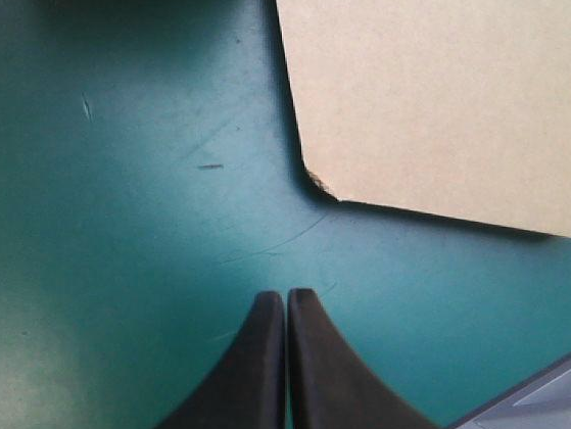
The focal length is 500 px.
(1) Out of the point at (328, 339) and the point at (336, 24), which is closer in?
Solution: The point at (328, 339).
(2) what depth is the point at (99, 158) at
(Unit: cm)
Solution: About 18.3 centimetres.
(3) What's the camera's distance to the point at (342, 177) (cm)?
Solution: About 18.9 centimetres.
(4) Given 40 centimetres, is the point at (273, 249) nearer the camera than that?
Solution: Yes.
